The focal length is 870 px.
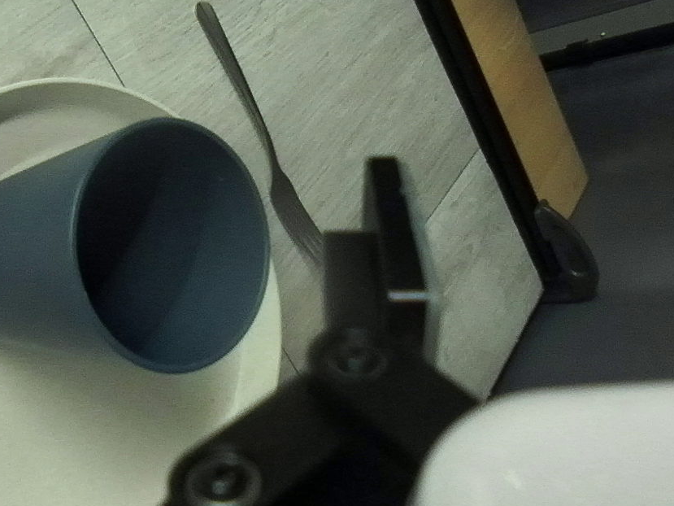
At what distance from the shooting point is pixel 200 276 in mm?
356

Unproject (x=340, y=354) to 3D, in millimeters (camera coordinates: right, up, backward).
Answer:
(0, -12, -111)

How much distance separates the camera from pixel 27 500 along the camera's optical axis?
0.414m

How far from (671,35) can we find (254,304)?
79.0 centimetres

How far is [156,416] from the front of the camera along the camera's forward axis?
1.544ft

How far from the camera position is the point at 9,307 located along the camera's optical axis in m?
0.318

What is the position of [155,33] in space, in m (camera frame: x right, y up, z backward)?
(-0.104, 0.125, -0.492)

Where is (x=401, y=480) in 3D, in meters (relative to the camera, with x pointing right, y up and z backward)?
(0.006, -0.023, -0.093)

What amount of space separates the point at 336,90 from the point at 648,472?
549mm

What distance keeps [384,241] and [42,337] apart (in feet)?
0.733

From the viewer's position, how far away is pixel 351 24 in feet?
2.070

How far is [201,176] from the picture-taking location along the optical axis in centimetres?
34.3

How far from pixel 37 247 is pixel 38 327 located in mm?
36

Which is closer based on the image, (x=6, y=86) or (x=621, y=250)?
(x=6, y=86)

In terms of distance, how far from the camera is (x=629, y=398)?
86 mm

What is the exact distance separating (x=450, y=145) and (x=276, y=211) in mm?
218

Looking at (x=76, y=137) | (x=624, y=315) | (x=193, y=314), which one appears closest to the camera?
(x=193, y=314)

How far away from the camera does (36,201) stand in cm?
29.8

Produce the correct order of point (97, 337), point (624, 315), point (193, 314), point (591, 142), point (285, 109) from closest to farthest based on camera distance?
point (97, 337) < point (193, 314) < point (285, 109) < point (624, 315) < point (591, 142)

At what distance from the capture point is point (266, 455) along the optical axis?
0.104 meters

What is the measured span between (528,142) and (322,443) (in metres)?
0.749

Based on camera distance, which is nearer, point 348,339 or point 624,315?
point 348,339

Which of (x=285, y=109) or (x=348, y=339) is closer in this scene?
(x=348, y=339)
